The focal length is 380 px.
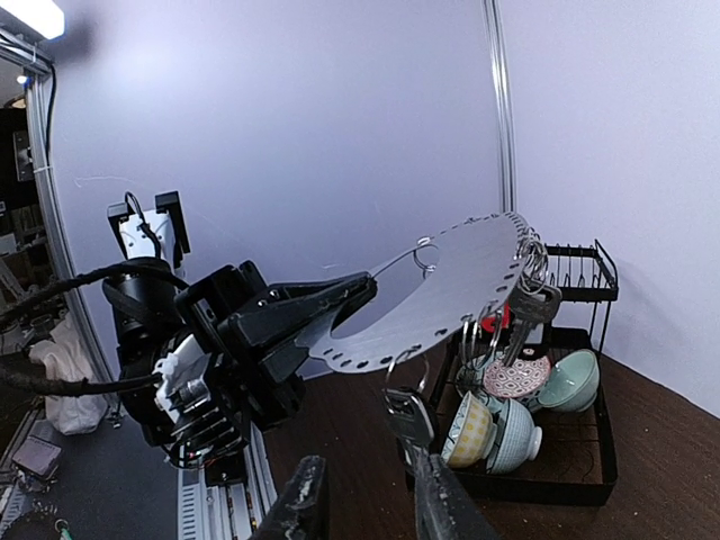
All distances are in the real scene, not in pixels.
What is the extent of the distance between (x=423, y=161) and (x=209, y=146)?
45.7 cm

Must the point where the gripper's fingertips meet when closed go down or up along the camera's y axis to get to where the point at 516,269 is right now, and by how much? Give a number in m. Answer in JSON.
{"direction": "up", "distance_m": 0.054}

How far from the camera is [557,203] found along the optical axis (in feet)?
2.568

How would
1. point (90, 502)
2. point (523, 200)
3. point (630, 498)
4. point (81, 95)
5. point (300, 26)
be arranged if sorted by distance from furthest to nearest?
point (523, 200), point (300, 26), point (81, 95), point (90, 502), point (630, 498)

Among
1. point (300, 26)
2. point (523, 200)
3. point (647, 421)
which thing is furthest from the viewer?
point (523, 200)

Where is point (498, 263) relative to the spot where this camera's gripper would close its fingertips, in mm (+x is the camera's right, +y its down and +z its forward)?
(52, -56, 56)

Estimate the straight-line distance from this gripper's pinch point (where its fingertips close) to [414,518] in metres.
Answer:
0.441

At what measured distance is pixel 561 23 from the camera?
2.038ft

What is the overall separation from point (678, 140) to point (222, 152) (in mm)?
825

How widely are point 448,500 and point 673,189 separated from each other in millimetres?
701

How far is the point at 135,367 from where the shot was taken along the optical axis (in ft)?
0.767

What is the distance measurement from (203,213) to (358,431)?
0.491m

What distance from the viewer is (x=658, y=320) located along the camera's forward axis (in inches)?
22.59

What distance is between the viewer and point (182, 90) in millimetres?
607

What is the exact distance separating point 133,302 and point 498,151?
0.883 meters

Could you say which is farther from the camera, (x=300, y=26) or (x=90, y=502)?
(x=300, y=26)

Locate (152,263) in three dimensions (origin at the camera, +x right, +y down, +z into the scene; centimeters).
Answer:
(-16.9, -0.2, 27.2)

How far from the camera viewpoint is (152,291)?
0.256 meters

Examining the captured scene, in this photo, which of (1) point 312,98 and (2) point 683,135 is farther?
(1) point 312,98

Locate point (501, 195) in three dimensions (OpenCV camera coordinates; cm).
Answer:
(34.8, -18.4, 92.8)

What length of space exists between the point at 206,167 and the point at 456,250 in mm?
611

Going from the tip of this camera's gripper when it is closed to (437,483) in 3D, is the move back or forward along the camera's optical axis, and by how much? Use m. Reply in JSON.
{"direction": "back", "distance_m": 0.017}

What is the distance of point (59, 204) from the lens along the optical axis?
0.563 meters

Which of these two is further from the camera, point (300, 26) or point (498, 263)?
point (300, 26)

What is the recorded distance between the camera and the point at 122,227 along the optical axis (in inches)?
14.52

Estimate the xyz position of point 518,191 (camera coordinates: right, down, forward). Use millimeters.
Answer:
(385, -189, 900)

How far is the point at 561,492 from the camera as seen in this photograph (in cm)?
37.0
